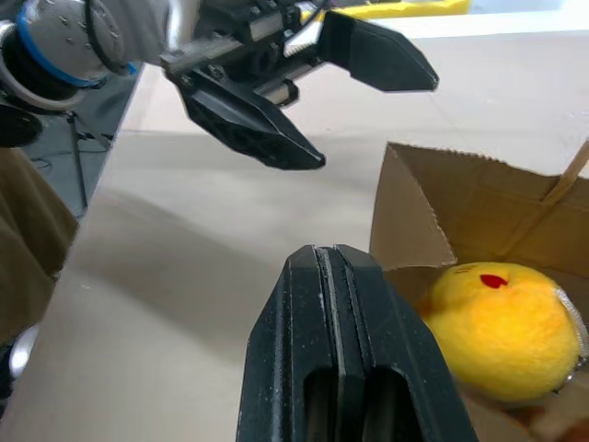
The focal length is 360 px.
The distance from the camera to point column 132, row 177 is 33.9 centimeters.
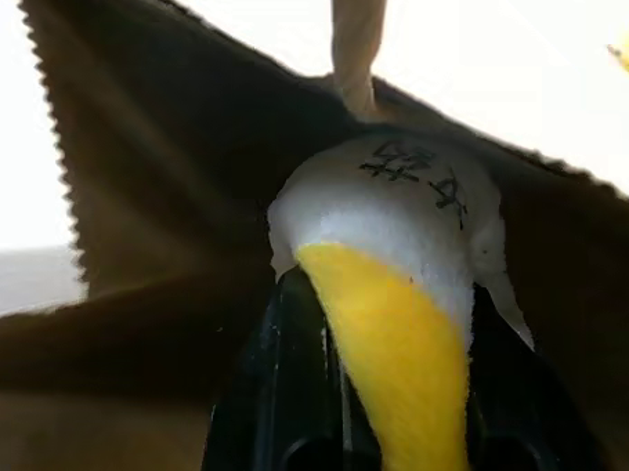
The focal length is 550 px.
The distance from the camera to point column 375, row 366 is 6.1 centimeters.
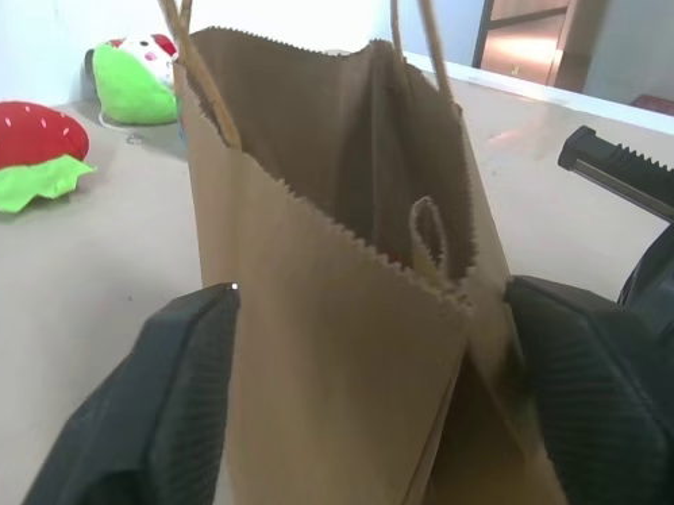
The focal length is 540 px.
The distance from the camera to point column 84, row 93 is 54.2 centimeters.
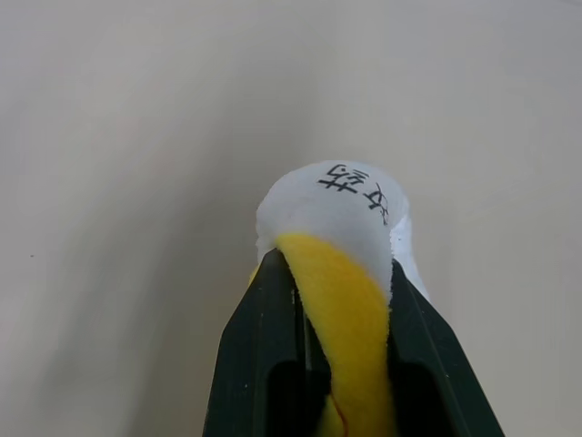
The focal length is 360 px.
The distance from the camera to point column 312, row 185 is 8.7 centimeters.
